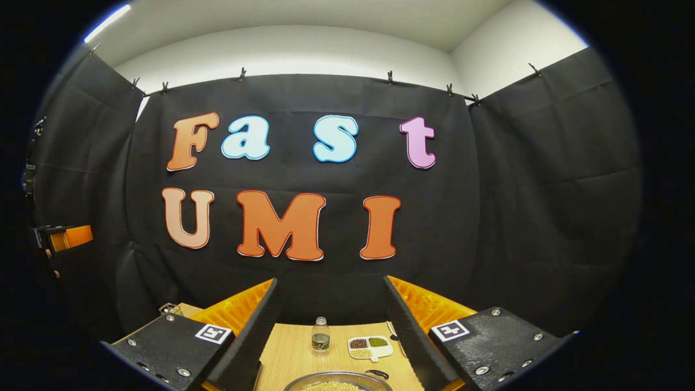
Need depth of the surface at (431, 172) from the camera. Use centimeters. 78.9 centimetres.
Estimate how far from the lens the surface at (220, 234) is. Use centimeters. 64.6 centimetres.
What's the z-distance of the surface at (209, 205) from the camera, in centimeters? 64.5 centimetres.
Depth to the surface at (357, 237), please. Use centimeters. 71.3 centimetres.
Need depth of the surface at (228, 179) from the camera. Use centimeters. 66.3 centimetres.
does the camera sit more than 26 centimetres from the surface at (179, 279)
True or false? True.
